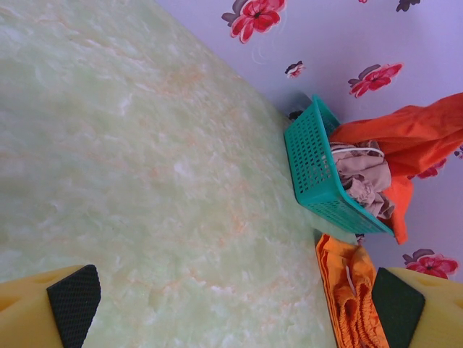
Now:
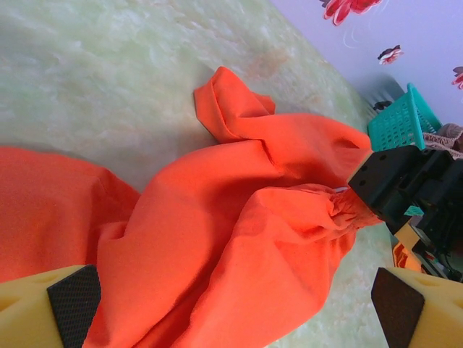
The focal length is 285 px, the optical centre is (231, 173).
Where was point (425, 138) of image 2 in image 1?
[331, 144]
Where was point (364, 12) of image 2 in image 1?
[266, 31]
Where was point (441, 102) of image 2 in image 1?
[344, 110]
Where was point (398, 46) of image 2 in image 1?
[301, 62]
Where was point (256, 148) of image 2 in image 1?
moved
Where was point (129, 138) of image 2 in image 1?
[9, 165]
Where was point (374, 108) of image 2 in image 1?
[289, 118]
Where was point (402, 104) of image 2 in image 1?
[310, 114]
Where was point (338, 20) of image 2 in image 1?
[245, 38]
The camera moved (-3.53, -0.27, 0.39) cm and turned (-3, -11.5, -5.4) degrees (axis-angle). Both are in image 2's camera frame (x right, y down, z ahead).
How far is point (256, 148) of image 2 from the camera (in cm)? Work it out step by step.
Match in image 1: it moved, so can't triangulate
Estimated depth ≈ 26.7 cm
